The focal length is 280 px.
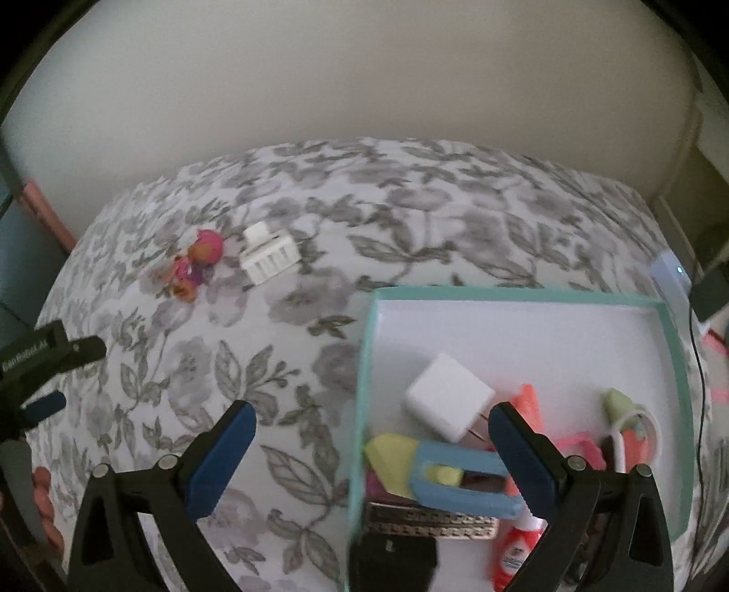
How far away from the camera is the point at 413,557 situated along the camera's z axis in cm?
10.8

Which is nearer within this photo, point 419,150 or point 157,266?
point 157,266

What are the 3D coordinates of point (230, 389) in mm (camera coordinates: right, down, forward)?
(-111, 55, 201)

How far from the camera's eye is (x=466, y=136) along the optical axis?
36.1 centimetres

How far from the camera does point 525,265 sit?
0.226 meters

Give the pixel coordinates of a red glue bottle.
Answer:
[517,551]

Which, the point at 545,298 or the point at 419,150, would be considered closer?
the point at 545,298

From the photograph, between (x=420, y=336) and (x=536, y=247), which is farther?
(x=536, y=247)

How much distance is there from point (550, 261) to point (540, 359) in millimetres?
108

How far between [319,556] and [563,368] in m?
0.222

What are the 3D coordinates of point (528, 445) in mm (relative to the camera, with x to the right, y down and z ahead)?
(50, 39, 71)

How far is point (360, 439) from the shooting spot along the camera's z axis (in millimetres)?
151

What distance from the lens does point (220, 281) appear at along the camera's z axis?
25.6 cm

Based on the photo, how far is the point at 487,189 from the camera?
0.919 feet

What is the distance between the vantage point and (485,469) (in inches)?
5.03

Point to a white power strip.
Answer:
(672, 278)

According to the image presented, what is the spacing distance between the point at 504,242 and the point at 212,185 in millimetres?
428

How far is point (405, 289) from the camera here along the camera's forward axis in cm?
19.3

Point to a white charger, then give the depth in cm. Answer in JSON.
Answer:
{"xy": [449, 396], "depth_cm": 15.4}

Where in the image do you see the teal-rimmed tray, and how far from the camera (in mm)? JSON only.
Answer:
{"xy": [365, 360], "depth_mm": 170}

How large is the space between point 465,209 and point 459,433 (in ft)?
0.731
